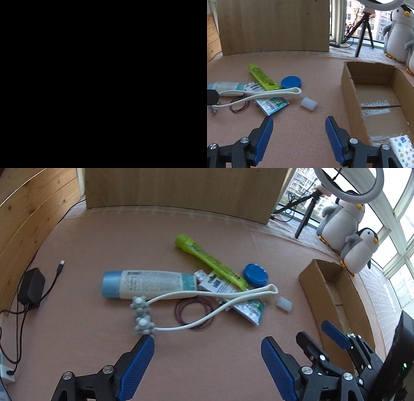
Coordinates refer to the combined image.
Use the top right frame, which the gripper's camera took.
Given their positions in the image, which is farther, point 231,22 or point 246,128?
point 231,22

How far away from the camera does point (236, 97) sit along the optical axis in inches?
9.79

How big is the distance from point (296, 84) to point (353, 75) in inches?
5.54

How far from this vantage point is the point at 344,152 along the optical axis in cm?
6.7

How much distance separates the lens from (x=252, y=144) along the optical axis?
0.066 meters

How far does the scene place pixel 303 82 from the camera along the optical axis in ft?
0.957

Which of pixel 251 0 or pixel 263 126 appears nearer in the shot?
pixel 263 126

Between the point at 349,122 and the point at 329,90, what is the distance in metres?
0.094

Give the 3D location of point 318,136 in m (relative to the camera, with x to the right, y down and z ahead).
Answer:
(0.016, 0.090, 0.183)

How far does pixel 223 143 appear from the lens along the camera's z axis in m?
0.151

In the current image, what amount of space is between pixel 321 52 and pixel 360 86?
22.5cm

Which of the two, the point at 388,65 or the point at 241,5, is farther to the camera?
the point at 241,5

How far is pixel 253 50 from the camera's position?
0.459 metres

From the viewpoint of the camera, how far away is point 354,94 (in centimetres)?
18.0

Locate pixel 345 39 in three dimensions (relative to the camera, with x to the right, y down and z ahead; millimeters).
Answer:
(167, -204, 488)

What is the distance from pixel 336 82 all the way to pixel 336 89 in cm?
2.6

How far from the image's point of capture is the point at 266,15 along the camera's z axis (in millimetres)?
378
